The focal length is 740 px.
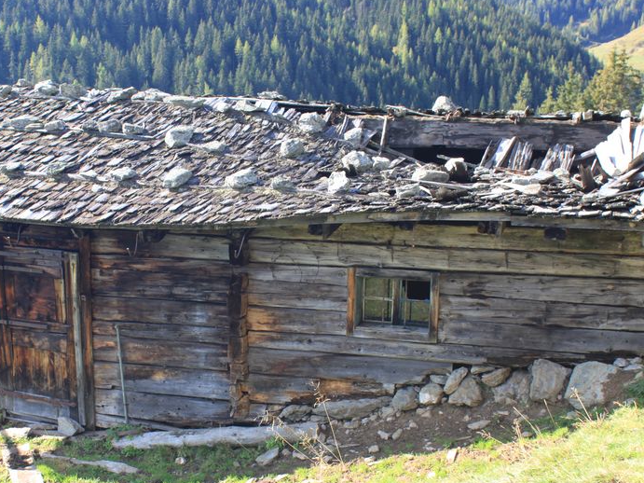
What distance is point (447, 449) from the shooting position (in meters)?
7.58

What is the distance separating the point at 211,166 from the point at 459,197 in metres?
3.31

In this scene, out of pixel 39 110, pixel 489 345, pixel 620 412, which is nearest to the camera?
pixel 620 412

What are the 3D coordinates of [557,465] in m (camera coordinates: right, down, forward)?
(1.96, 1.86, 6.21)

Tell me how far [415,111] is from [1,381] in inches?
276

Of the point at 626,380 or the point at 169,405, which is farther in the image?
the point at 169,405

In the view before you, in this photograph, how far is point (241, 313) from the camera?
9000 mm

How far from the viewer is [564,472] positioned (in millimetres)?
6010

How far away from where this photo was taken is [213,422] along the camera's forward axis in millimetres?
9400

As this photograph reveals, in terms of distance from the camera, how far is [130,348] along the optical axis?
31.3ft

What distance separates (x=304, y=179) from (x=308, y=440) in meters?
3.06

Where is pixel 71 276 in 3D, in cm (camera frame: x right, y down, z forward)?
(-327, 46, 954)

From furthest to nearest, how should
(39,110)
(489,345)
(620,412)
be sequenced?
1. (39,110)
2. (489,345)
3. (620,412)

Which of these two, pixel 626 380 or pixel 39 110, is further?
pixel 39 110

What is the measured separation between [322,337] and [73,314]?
3348mm

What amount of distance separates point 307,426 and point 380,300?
5.69 feet

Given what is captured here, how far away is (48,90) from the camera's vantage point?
470 inches

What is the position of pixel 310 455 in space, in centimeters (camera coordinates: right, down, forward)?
(-13, 241, 834)

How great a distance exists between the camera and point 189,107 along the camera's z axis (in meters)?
11.1

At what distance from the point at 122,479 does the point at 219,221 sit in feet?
10.6

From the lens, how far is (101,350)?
9649mm

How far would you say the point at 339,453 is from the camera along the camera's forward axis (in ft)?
26.6

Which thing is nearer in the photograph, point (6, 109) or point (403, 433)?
point (403, 433)
